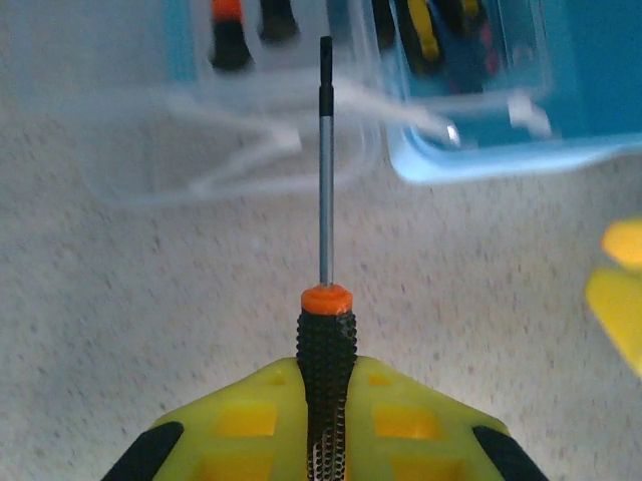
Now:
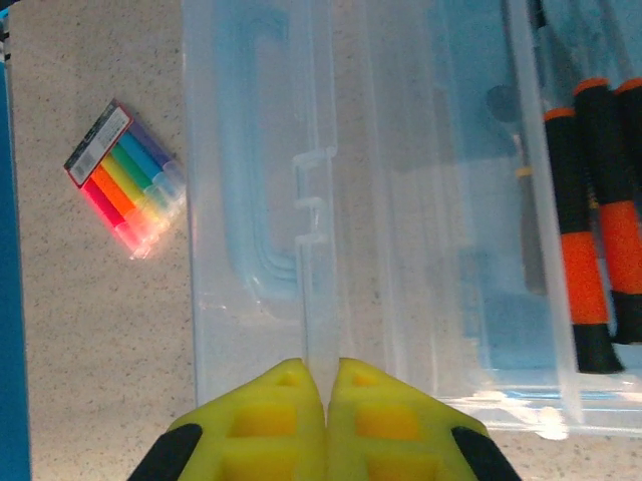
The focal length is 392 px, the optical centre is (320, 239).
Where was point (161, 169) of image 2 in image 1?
out of view
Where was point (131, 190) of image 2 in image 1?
out of view
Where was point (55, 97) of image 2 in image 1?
out of view
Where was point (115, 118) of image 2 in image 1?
out of view
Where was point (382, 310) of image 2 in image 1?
[163, 258]
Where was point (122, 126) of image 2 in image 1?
out of view
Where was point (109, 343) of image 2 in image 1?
out of view
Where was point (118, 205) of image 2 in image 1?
out of view
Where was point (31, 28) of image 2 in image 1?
out of view
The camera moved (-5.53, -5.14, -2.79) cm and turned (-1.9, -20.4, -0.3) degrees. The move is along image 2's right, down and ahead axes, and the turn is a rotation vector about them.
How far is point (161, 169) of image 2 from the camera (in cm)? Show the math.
In image 1: out of view, so can't triangulate
Depth ≈ 36.2 cm
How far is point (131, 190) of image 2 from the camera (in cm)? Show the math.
In image 1: out of view, so can't triangulate
Depth ≈ 37.0 cm
